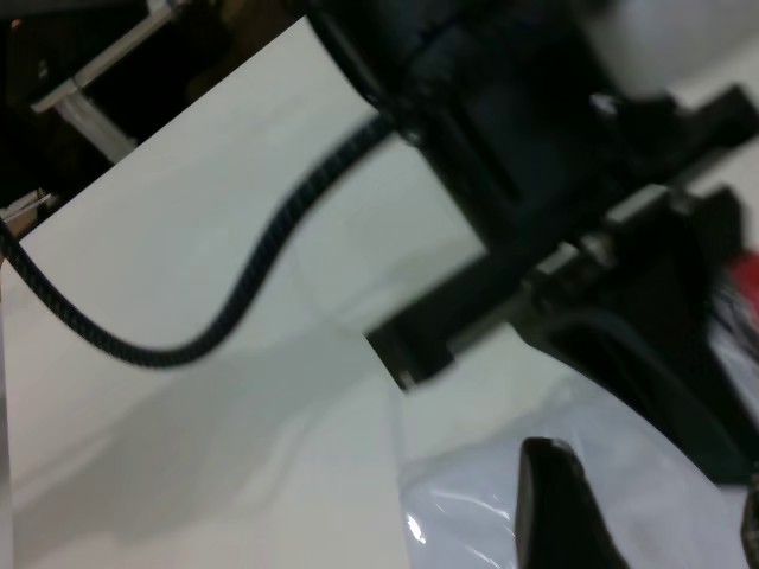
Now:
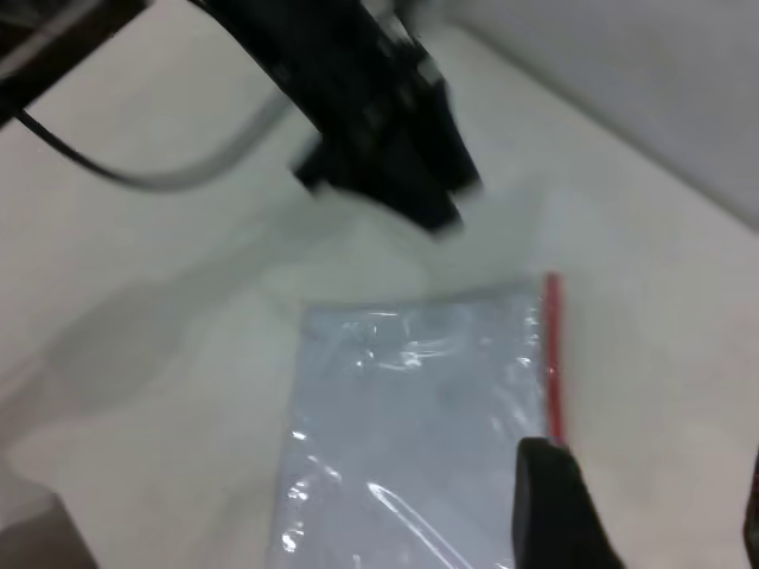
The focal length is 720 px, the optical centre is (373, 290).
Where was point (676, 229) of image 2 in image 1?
out of view
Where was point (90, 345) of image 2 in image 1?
[137, 413]
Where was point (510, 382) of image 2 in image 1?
out of view
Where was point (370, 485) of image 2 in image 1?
out of view
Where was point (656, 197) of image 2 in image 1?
out of view
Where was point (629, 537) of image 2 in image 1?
out of view
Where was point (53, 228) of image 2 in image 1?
[142, 250]
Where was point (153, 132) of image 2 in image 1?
[277, 131]
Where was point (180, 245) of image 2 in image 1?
[275, 282]
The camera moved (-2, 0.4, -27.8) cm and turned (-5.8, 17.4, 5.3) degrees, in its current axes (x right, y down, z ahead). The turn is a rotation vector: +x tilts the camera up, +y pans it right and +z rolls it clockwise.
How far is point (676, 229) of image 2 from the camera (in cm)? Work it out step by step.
Same point in image 1: out of view, so can't triangulate
Estimated depth ~ 59.0 cm
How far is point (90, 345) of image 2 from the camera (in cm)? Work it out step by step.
Same point in image 1: (137, 413)
Lens distortion: small
Corrected for the turn = (137, 413) rotated by (5.8, -17.4, -5.3) degrees = (-123, 388)
Disparity in x = -123 - 90 = -213 px
Pixels from centre = -123 - 373 = -496 px
Depth = (focal length * move right - pixels from centre * move ahead) / disparity = (720 * (-2) - (-496) * (-27.8)) / (-213) = (-1440 - 13788.8) / (-213) = -15228.8 / (-213) = 71.5 cm
